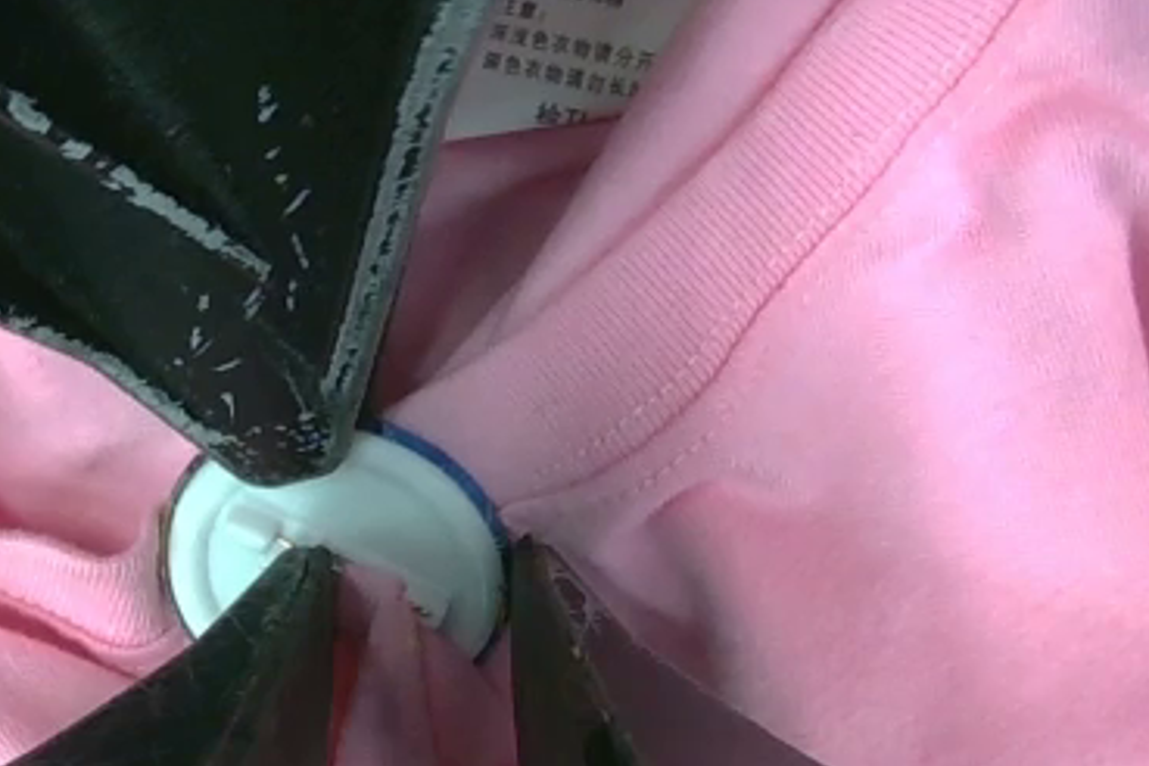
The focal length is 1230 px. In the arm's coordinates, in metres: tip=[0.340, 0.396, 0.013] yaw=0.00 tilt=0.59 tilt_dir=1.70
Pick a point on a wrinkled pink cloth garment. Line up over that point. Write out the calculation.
Wrinkled pink cloth garment: at (945, 359)
Where the gripper would land: (421, 571)
Gap right in the image ≈ 0.058 m
Gap up in the image ≈ 0.028 m
Image right, in the arm's axes = (cos(yaw), sin(yaw)) = (cos(0.00), sin(0.00)) = (1.000, 0.000)
Image up, in the arm's axes = (-sin(yaw), cos(yaw)) = (0.000, 1.000)
Move = gap right × image right + gap up × image up = 0.058 × (1.000, 0.000) + 0.028 × (0.000, 1.000) = (0.058, 0.028) m
Target = tip + move = (0.340, 0.396) + (0.058, 0.028) = (0.398, 0.424) m
Length of the move = √(0.058² + 0.028²) = 0.064 m
Lined up before the move (within 0.02 m)? 0.064 ≥ 0.02, so no
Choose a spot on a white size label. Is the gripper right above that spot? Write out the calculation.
White size label: at (583, 17)
Where the gripper would land: (421, 571)
Gap right in the image ≈ 0.017 m
Gap up in the image ≈ 0.064 m
Image right, in the arm's axes = (cos(yaw), sin(yaw)) = (cos(0.00), sin(0.00)) = (1.000, 0.000)
Image up, in the arm's axes = (-sin(yaw), cos(yaw)) = (0.000, 1.000)
Move = gap right × image right + gap up × image up = 0.017 × (1.000, 0.000) + 0.064 × (0.000, 1.000) = (0.017, 0.064) m
Target = tip + move = (0.340, 0.396) + (0.017, 0.064) = (0.357, 0.460) m
Length of the move = √(0.017² + 0.064²) = 0.066 m
Lined up (within 0.02 m)? 0.066 ≥ 0.02, so no
